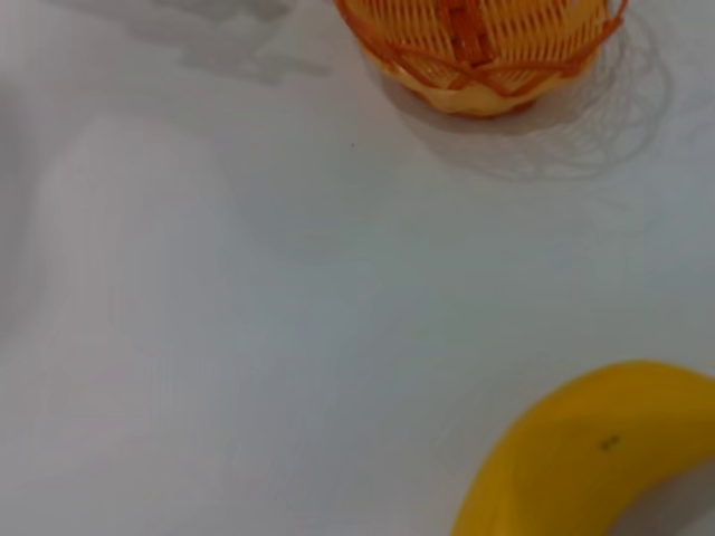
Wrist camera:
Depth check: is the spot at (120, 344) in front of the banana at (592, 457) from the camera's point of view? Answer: no
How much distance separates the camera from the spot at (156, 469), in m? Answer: 0.225 m
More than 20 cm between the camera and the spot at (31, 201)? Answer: yes
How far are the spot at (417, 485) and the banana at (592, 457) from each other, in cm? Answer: 5.3 cm
